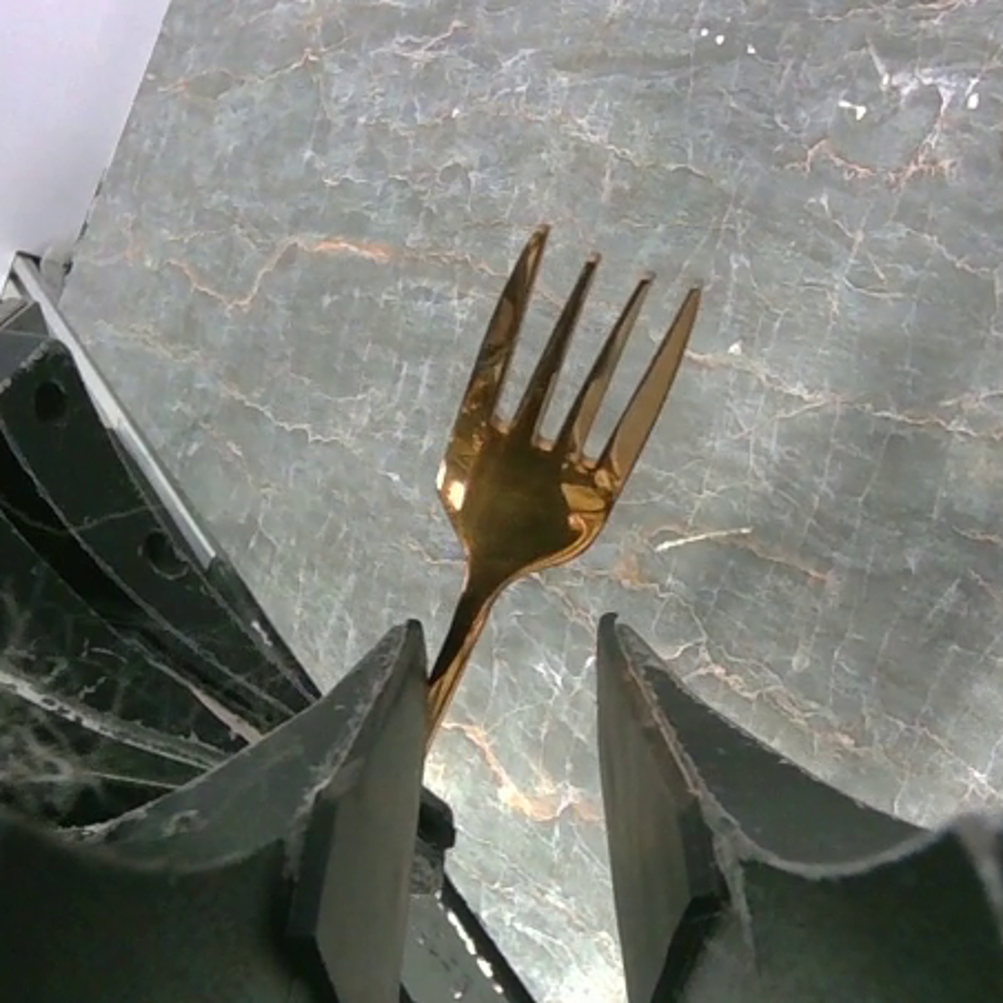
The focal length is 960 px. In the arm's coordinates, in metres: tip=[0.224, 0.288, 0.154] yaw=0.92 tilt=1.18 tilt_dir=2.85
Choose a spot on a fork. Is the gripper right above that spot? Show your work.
Fork: at (529, 493)
Spot straight below the gripper: (862, 663)
Error right in the picture ≈ 0.016 m, ignoring height (the point only appears left of the landing spot because of the viewpoint)
Error up in the picture ≈ 0.020 m
Picture right, in the arm's axes = (cos(yaw), sin(yaw)) = (cos(0.92), sin(0.92)) = (0.606, 0.796)
Picture up, in the arm's axes = (-sin(yaw), cos(yaw)) = (-0.796, 0.606)
Move = error right × picture right + error up × picture up = 0.016 × (0.606, 0.796) + 0.020 × (-0.796, 0.606) = (-0.006, 0.025) m
New position = tip + move = (0.224, 0.288) + (-0.006, 0.025) = (0.218, 0.313) m
Length of the move = √((-0.006)² + 0.025²) = 0.026 m
Lined up (within 0.02 m)? 0.026 ≥ 0.02, so no
